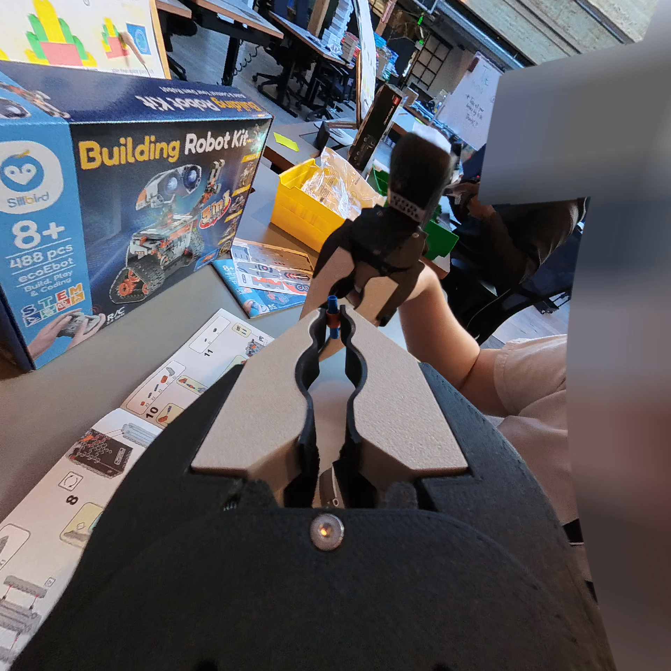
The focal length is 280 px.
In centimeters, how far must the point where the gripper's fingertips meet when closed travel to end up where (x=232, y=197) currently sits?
32.7

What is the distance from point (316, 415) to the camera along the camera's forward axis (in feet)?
1.269

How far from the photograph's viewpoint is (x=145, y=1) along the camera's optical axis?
31.7 centimetres

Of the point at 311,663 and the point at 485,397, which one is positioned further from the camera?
the point at 485,397

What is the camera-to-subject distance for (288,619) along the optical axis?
41 millimetres

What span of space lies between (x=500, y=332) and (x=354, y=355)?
304.0cm

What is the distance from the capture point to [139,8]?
31.2 cm

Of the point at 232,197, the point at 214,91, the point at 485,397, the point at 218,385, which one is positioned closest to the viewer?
the point at 218,385

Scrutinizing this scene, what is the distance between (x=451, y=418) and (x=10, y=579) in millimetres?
315

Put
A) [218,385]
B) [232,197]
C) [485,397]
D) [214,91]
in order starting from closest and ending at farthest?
[218,385] < [214,91] < [232,197] < [485,397]

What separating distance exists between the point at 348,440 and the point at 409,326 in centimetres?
36.9

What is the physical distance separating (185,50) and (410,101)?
266.2 centimetres

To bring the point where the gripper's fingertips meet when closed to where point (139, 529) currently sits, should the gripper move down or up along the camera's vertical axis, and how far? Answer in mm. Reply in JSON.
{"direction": "down", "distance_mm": 52}

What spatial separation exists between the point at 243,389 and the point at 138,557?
43mm

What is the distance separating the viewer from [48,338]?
258 millimetres

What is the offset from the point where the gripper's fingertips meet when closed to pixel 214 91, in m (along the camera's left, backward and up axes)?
(0.131, -0.153, 0.251)

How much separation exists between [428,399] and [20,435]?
34.2 centimetres

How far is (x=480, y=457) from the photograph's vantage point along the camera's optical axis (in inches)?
2.61

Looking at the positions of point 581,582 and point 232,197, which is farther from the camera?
point 232,197

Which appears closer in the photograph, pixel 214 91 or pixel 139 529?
pixel 139 529

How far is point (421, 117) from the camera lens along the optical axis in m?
3.277

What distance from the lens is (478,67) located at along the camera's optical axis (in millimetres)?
2872

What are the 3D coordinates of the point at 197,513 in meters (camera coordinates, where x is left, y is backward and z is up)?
(0.028, -0.056, -0.036)

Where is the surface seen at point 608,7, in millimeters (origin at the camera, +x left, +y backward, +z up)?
(-3769, -3885, 4521)

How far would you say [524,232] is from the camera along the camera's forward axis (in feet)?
3.468

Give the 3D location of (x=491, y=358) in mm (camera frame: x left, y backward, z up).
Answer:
(-249, -449, -37)

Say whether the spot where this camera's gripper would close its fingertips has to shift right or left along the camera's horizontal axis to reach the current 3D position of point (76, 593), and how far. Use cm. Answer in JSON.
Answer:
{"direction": "left", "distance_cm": 4.2}
